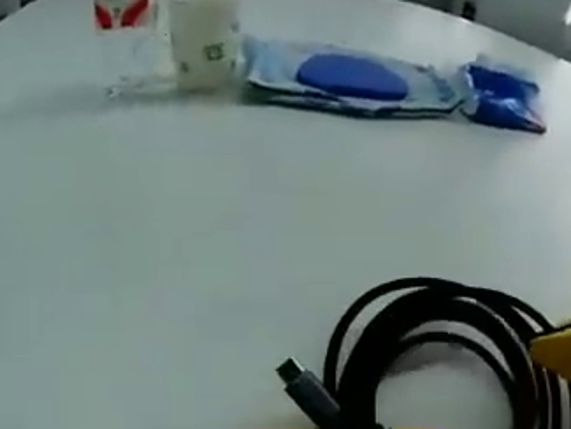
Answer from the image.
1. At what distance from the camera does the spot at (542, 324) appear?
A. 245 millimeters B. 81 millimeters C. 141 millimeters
C.
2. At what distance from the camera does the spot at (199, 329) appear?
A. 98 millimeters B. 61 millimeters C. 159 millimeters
C.
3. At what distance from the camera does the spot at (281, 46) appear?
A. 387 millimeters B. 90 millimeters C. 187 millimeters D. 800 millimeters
A.
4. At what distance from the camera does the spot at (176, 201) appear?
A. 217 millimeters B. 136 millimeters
A.
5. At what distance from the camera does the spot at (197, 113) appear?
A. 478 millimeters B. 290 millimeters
B.
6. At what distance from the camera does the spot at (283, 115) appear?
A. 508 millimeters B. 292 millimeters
B.
